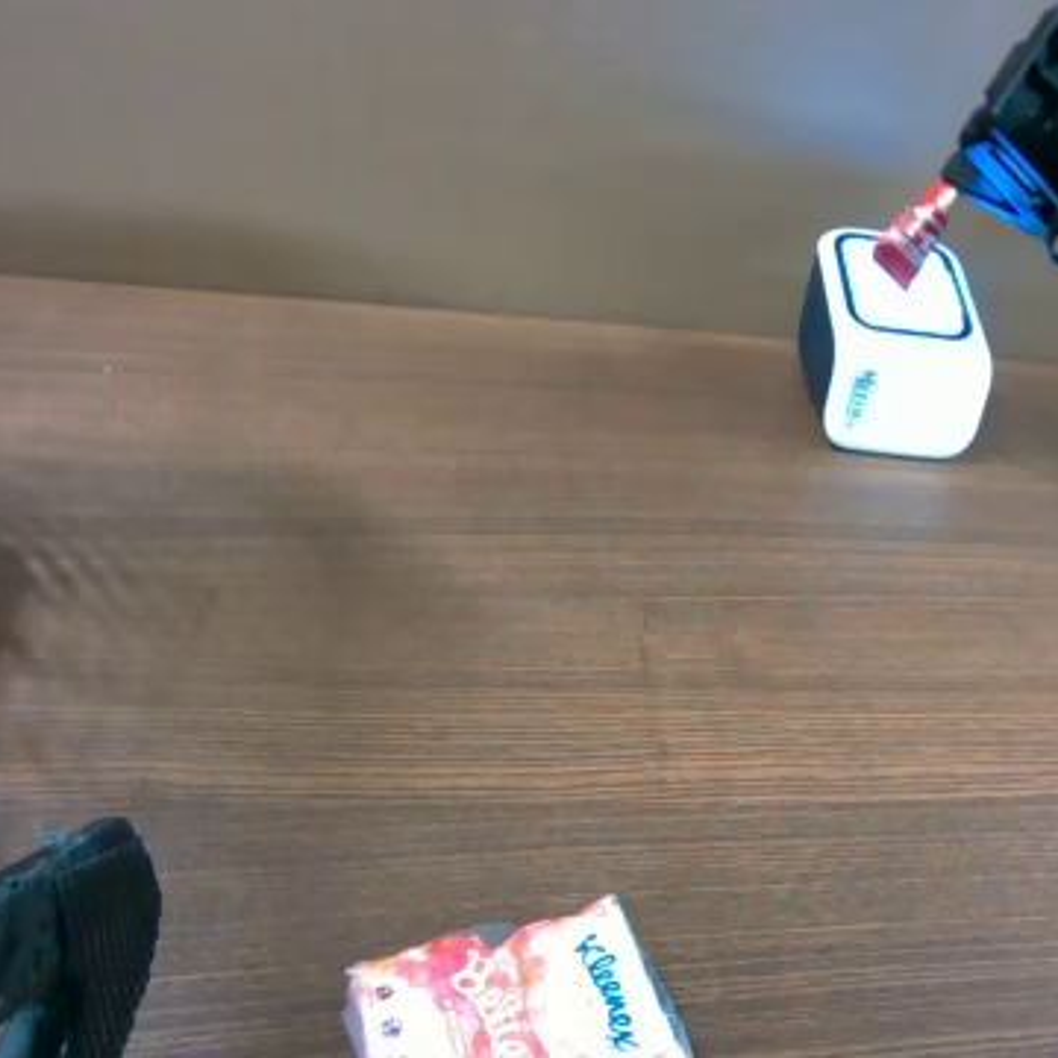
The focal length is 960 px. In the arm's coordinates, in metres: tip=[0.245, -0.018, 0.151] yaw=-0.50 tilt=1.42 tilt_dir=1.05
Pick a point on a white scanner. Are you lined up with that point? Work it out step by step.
White scanner: at (906, 383)
Going straight down, the gripper lands: below the picture
Gap right in the picture: about 0.155 m
Gap up in the picture: about 0.403 m
Picture right, in the arm's axes = (cos(yaw), sin(yaw)) = (cos(-0.50), sin(-0.50)) = (0.878, -0.479)
Picture up, in the arm's axes = (-sin(yaw), cos(yaw)) = (0.479, 0.878)
Move = gap right * picture right + gap up * picture up = 0.155 * (0.878, -0.479) + 0.403 * (0.479, 0.878) = (0.329, 0.280) m
New position = tip + move = (0.245, -0.018) + (0.329, 0.280) = (0.574, 0.262) m
Length of the move = sqrt(0.329^2 + 0.280^2) = 0.432 m
Lined up (within 0.02 m)? 0.432 >= 0.02, so no
